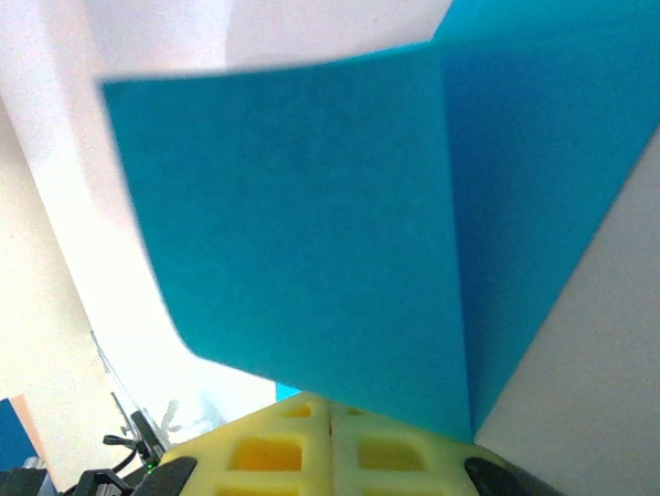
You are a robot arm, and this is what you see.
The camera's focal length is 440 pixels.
Question: The spot at column 83, row 359 or the spot at column 359, row 355, which one's closer?
Options: the spot at column 83, row 359 | the spot at column 359, row 355
Answer: the spot at column 359, row 355

Question: Camera-to-spot at column 141, row 165 range?
Options: 38 mm | 66 mm
Answer: 66 mm

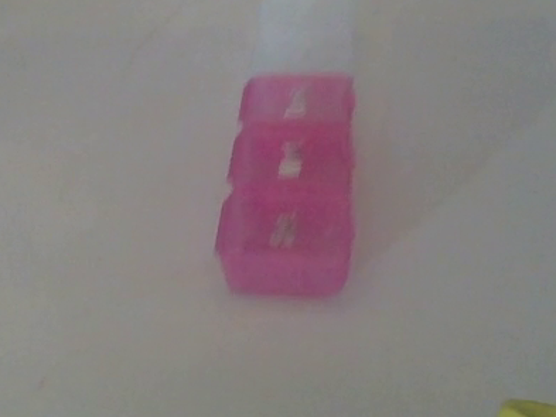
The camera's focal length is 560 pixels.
Question: The spot at column 31, row 23 or the spot at column 314, row 332, which one's closer?
Options: the spot at column 31, row 23 | the spot at column 314, row 332
Answer: the spot at column 314, row 332

Question: Camera-to-spot at column 360, row 192 range?
Options: 121 mm | 203 mm
Answer: 203 mm

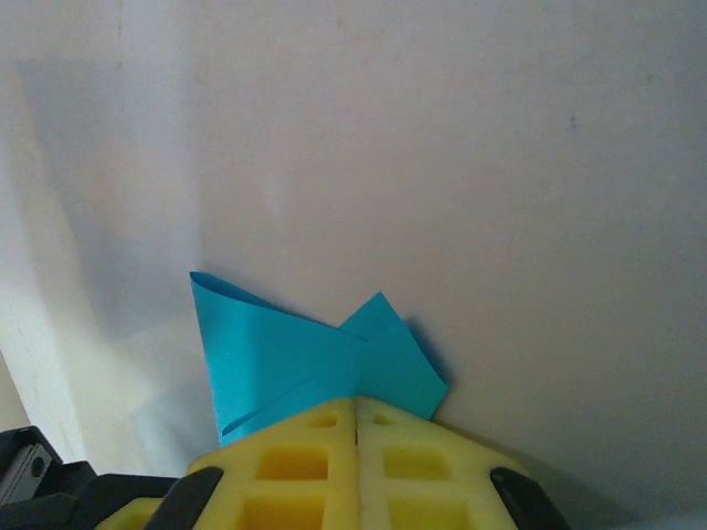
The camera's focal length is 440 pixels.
Question: The spot at column 236, row 103 or the spot at column 65, row 237, which one's closer?
Options: the spot at column 65, row 237 | the spot at column 236, row 103
Answer: the spot at column 236, row 103

Question: Camera-to-spot at column 630, row 125 range?
Options: 12 mm | 6 mm | 48 mm | 24 mm
Answer: 48 mm

